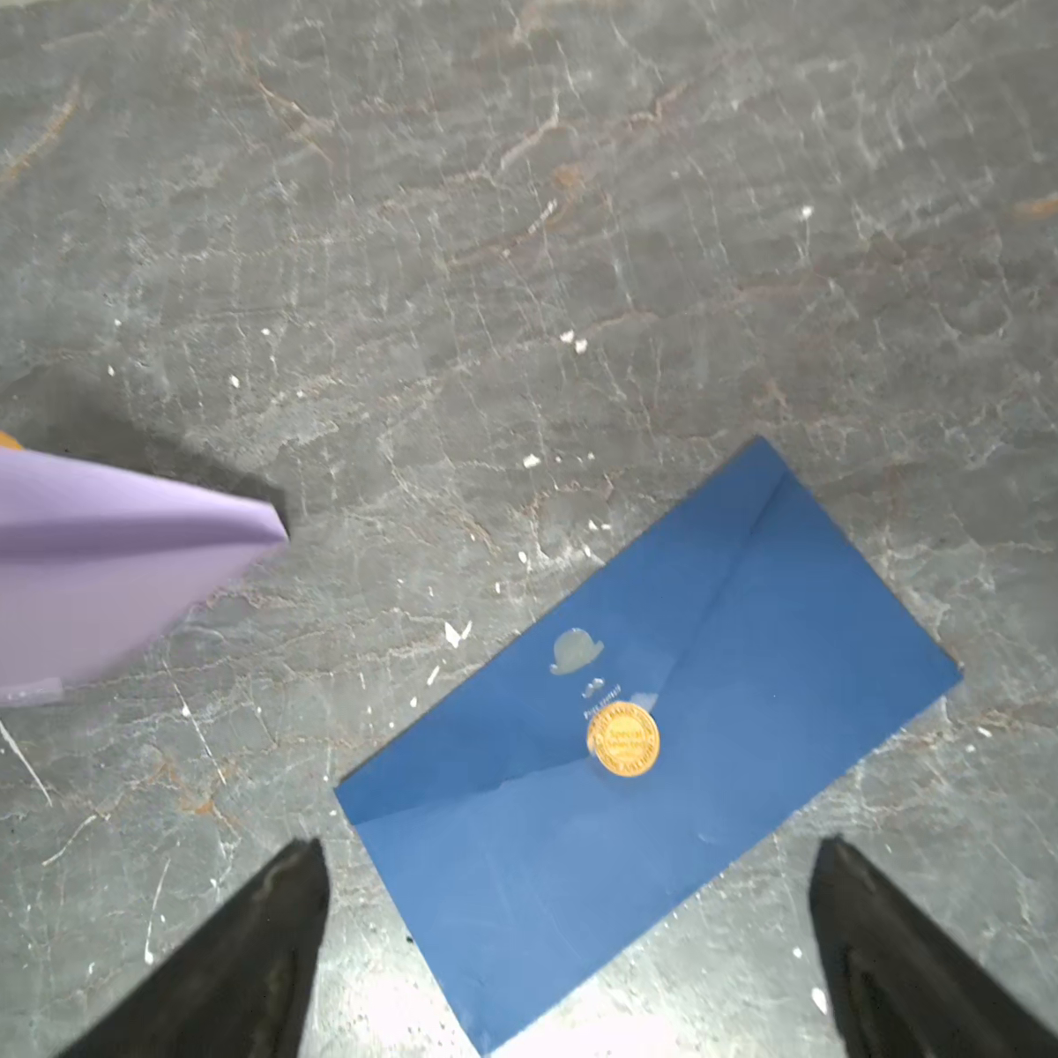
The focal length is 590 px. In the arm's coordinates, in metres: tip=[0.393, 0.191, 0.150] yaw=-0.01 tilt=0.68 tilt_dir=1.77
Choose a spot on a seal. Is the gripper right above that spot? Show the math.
Seal: at (624, 740)
Spot straight below the gripper: (640, 748)
Offset right in the image ≈ -0.006 m
Offset up in the image ≈ 0.002 m
Image right, in the arm's axes = (cos(yaw), sin(yaw)) = (cos(-0.01), sin(-0.01)) = (1.000, -0.010)
Image up, in the arm's axes = (-sin(yaw), cos(yaw)) = (0.010, 1.000)
Move = offset right × image right + offset up × image up = -0.006 × (1.000, -0.010) + 0.002 × (0.010, 1.000) = (-0.006, 0.002) m
Goal = tip + move = (0.393, 0.191) + (-0.006, 0.002) = (0.387, 0.193) m
Length of the move = √((-0.006)² + 0.002²) = 0.006 m
Lined up (within 0.02 m)? 0.006 < 0.02, so yes
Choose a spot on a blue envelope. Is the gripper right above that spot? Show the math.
Blue envelope: at (677, 687)
Spot straight below the gripper: (640, 748)
Offset right in the image ≈ 0.015 m
Offset up in the image ≈ 0.021 m
Image right, in the arm's axes = (cos(yaw), sin(yaw)) = (cos(-0.01), sin(-0.01)) = (1.000, -0.010)
Image up, in the arm's axes = (-sin(yaw), cos(yaw)) = (0.010, 1.000)
Move = offset right × image right + offset up × image up = 0.015 × (1.000, -0.010) + 0.021 × (0.010, 1.000) = (0.015, 0.021) m
Goal = tip + move = (0.393, 0.191) + (0.015, 0.021) = (0.408, 0.212) m
Length of the move = √(0.015² + 0.021²) = 0.026 m
Lined up (within 0.02 m)? 0.026 ≥ 0.02, so no
